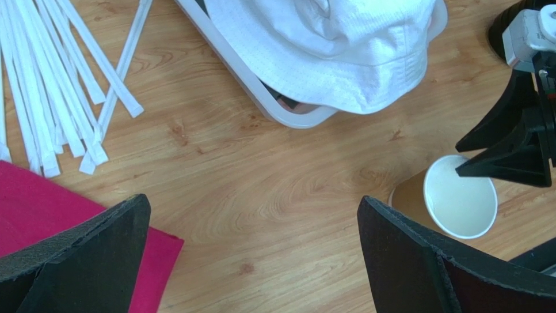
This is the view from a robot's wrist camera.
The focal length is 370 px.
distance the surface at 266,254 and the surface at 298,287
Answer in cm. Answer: The distance is about 5 centimetres.
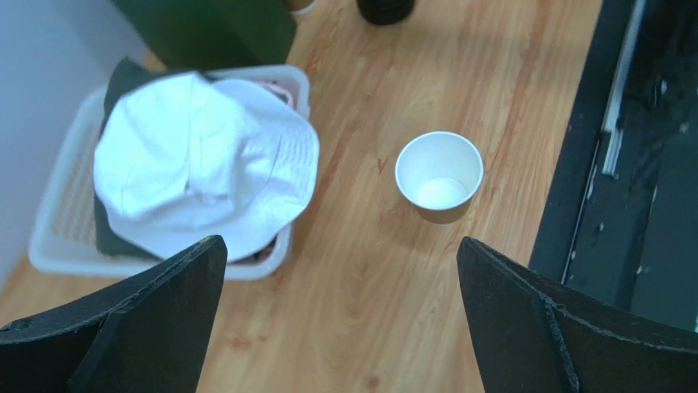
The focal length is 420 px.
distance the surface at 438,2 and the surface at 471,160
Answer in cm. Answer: The distance is about 32 centimetres.
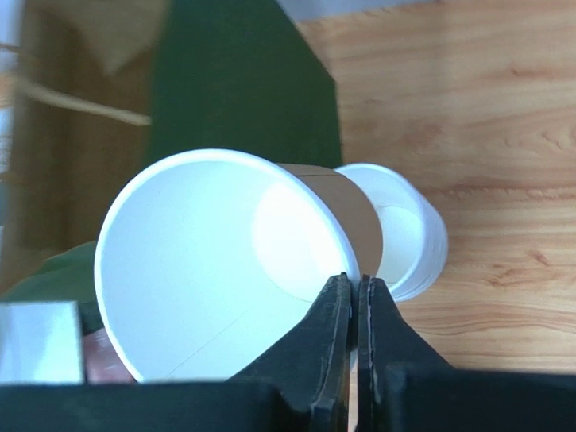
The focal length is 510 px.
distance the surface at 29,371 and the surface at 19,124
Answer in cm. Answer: The distance is about 22 centimetres.
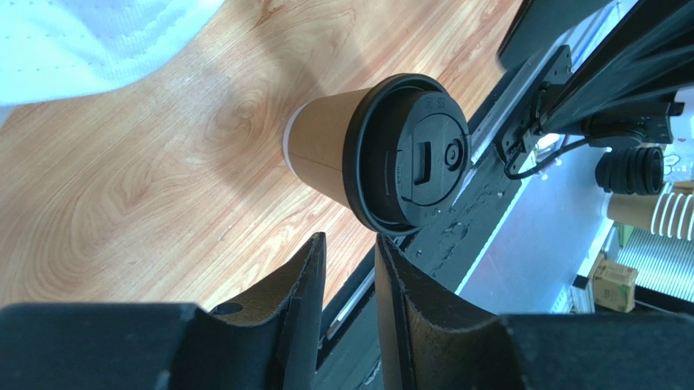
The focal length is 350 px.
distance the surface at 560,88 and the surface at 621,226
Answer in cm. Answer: The distance is about 405 centimetres.
